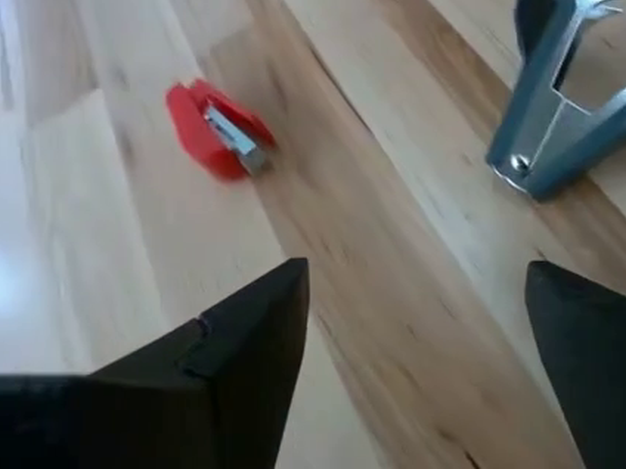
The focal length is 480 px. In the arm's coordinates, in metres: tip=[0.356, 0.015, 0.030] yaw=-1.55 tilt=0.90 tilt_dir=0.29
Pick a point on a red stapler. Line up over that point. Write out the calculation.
Red stapler: at (222, 131)
Spot straight below the gripper: (443, 318)
Error right in the image: about -0.065 m
Error up in the image: about 0.063 m
Image right, in the arm's axes = (cos(yaw), sin(yaw)) = (cos(-1.55), sin(-1.55)) = (0.021, -1.000)
Image up, in the arm's axes = (-sin(yaw), cos(yaw)) = (1.000, 0.021)
Move = error right * image right + error up * image up = -0.065 * (0.021, -1.000) + 0.063 * (1.000, 0.021) = (0.062, 0.066) m
Target = tip + move = (0.356, 0.015) + (0.062, 0.066) = (0.418, 0.081) m
Distance to move = sqrt(0.062^2 + 0.066^2) = 0.091 m
Lined up before the move (within 0.02 m)? 0.091 >= 0.02, so no
